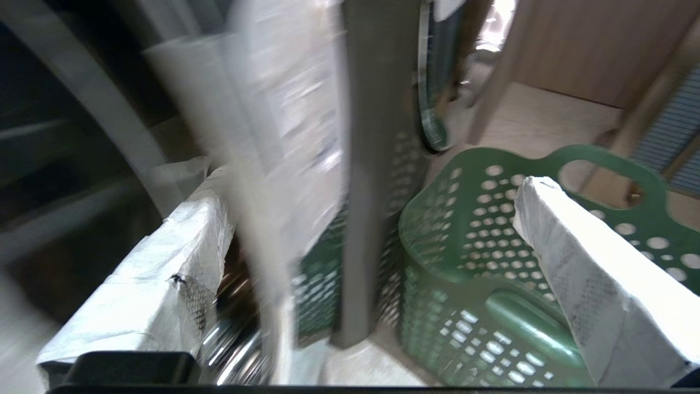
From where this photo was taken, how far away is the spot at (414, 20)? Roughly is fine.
That's 0.27 m.

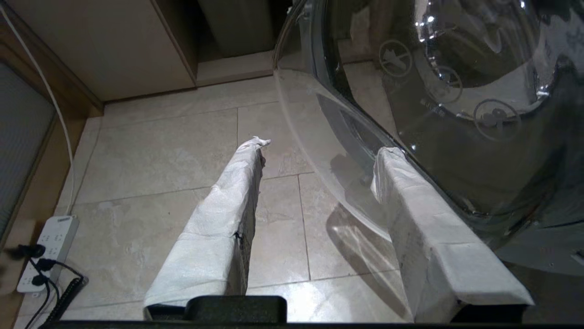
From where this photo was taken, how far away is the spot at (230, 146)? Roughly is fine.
That's 1.14 m.

